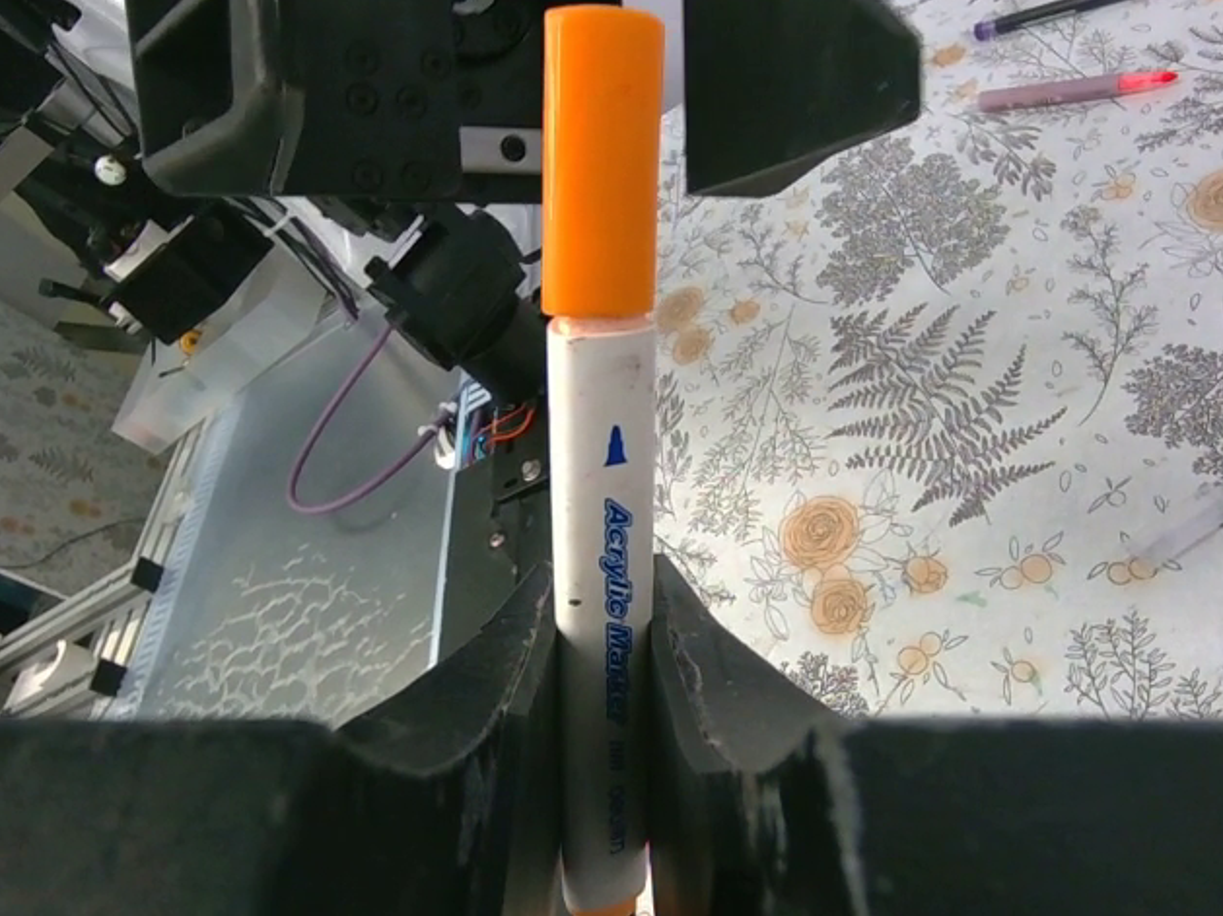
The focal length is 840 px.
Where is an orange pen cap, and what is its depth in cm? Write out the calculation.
Location: (605, 39)
Opposite edges: (542, 161), (657, 163)
Size in pixels = sqrt((657 - 542)**2 + (163 - 161)**2) = 115 px
Real size ~ 1.2 cm
Distance from the camera = focal length * real size / size in pixels = 840 * 1.2 / 115 = 8.8 cm
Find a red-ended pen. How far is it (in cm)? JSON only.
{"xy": [1091, 88], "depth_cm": 44.9}
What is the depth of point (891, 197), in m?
0.501
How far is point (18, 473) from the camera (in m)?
2.045
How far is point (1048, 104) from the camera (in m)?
0.467
